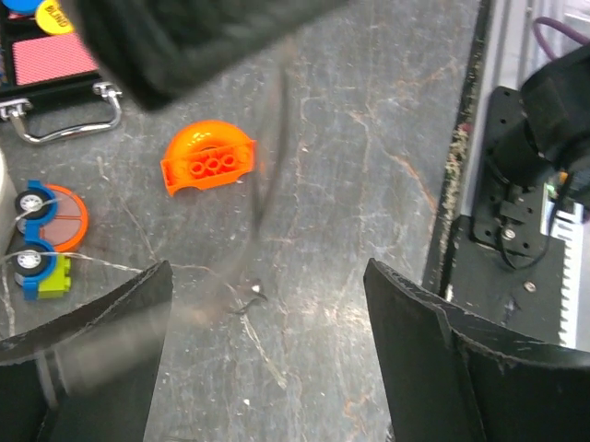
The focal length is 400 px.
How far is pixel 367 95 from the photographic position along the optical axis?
46.4 cm

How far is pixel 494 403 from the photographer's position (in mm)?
65

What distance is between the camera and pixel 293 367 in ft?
1.165

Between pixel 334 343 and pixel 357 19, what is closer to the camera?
pixel 334 343

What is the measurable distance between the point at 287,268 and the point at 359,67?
0.259 metres

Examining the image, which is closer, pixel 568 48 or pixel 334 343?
pixel 334 343

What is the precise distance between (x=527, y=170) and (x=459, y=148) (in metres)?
0.077

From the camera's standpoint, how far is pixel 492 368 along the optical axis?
0.066 m

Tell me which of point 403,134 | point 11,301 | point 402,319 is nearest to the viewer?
point 402,319

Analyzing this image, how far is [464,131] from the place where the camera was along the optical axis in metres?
0.464

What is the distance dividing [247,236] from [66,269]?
6.38 inches

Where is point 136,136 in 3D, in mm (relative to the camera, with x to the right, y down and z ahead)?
(-167, -89, 411)

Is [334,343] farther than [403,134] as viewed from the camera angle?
No

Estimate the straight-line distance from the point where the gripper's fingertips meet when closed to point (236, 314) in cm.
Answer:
23.0

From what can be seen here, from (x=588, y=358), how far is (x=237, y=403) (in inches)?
12.56

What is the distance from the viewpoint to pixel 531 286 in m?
0.402

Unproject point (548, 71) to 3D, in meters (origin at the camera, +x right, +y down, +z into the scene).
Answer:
(0.205, -0.122, 0.333)

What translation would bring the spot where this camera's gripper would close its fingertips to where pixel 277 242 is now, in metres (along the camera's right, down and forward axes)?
(-0.008, 0.002, 0.243)

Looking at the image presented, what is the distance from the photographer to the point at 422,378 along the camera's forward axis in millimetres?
95

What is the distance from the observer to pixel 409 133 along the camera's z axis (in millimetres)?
453

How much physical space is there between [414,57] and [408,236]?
231 millimetres

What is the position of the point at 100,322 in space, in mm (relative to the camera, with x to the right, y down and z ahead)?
(-44, 23, 87)

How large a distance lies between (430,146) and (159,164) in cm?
29.3

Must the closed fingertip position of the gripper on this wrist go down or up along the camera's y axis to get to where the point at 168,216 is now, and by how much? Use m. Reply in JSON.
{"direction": "up", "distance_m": 0.023}

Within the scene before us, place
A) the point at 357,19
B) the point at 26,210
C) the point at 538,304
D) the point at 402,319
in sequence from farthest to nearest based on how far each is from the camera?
1. the point at 357,19
2. the point at 538,304
3. the point at 26,210
4. the point at 402,319

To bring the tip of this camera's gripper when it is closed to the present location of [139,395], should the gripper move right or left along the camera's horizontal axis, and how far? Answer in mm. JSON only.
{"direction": "left", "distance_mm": 33}

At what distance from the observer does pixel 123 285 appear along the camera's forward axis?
11.4 cm
